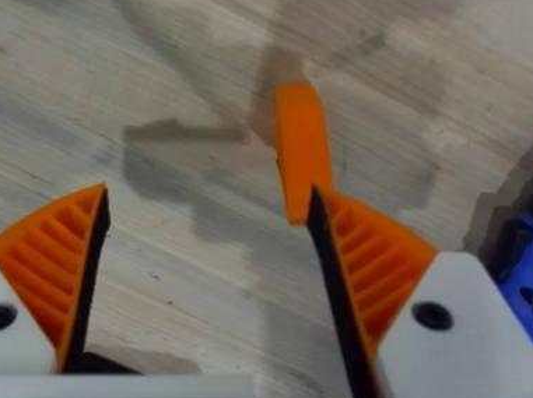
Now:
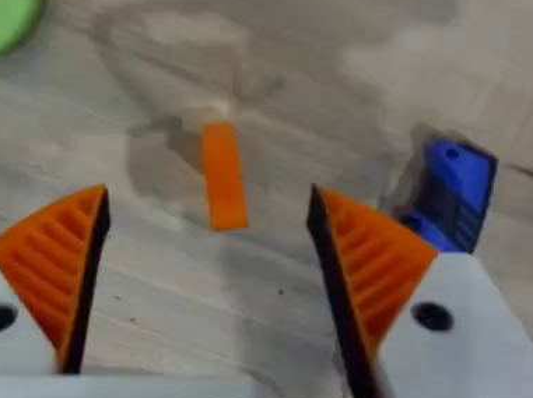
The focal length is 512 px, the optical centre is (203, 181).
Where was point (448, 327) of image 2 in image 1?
on the gripper
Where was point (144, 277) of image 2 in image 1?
[188, 256]
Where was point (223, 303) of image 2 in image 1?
[275, 295]
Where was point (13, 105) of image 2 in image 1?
[52, 43]
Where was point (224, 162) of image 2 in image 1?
[307, 135]
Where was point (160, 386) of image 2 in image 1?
on the gripper
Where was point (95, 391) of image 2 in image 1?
on the gripper
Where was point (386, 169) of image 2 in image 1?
[495, 158]
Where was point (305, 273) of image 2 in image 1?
hidden
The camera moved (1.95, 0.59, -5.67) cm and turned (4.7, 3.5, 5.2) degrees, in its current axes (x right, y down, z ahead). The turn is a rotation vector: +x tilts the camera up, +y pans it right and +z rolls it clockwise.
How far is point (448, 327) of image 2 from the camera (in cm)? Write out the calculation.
Match in image 1: it moves with the camera, so can't triangulate
Depth ≈ 11.5 cm
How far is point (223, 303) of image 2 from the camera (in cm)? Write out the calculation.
Match in image 1: (275, 295)
Lens distortion: small
Without the rotation = (275, 295) rotated by (-4.7, -3.5, -5.2) degrees = (257, 333)
Disparity in x = 257 - 223 = 34 px
Pixels from centre = 257 - 203 = 54 px
Depth = (focal length × move right - pixels from centre × move ahead) / disparity = (512 × 1.95 - 54 × (-5.67)) / 34 = (998.4 - (-306.18)) / 34 = 1304.58 / 34 = 38.4 cm
